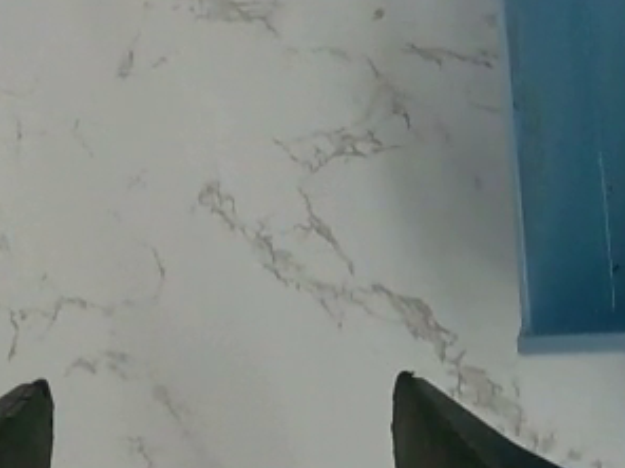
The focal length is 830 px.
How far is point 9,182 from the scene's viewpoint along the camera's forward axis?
0.389 m

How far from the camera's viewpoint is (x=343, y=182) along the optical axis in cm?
30.1

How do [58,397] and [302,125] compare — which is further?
[58,397]

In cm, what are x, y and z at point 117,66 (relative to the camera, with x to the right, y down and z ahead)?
(-8.5, -7.2, 35.6)

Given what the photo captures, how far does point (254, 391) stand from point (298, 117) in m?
0.105

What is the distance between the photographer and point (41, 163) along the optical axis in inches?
14.88

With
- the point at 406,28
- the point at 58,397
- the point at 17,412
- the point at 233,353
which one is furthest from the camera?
the point at 58,397

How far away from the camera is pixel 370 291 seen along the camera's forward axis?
0.965ft

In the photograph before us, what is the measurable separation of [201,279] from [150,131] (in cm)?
6.7

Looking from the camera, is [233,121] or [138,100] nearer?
[233,121]

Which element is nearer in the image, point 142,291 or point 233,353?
point 233,353

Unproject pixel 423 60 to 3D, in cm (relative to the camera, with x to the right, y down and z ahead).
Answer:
(3.6, -5.8, 28.7)

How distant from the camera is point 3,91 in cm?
39.3

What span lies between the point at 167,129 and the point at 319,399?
127 mm

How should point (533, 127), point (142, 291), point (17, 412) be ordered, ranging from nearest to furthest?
1. point (17, 412)
2. point (533, 127)
3. point (142, 291)

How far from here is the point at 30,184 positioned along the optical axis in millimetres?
381

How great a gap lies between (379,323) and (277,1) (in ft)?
0.415

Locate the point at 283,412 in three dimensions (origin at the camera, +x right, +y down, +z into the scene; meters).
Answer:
(-0.011, 0.067, 0.310)

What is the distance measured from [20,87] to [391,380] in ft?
0.746

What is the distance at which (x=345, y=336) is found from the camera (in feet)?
0.978

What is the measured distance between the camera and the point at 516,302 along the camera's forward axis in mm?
269

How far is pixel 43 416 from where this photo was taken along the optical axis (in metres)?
0.138

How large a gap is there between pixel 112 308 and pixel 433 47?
172 mm
